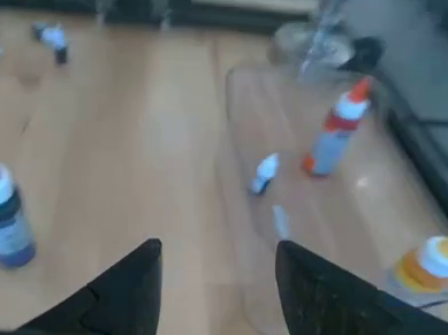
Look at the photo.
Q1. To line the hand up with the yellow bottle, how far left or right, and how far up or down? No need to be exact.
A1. 0.17 m right and 0.08 m down

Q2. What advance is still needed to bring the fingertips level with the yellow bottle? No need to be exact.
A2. 0.13 m

